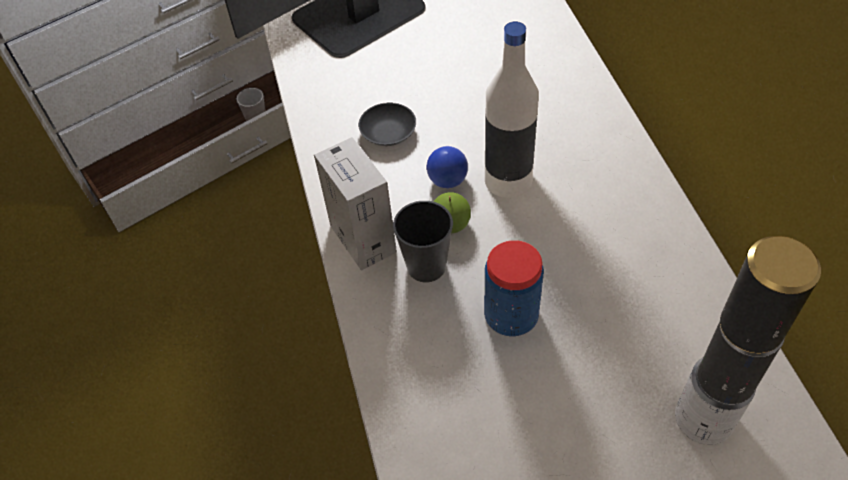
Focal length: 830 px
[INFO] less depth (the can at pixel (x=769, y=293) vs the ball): The can.
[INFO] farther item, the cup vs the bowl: The bowl.
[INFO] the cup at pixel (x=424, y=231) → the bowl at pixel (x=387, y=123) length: 1 foot.
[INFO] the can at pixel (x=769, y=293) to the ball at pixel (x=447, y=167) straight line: 2 feet.
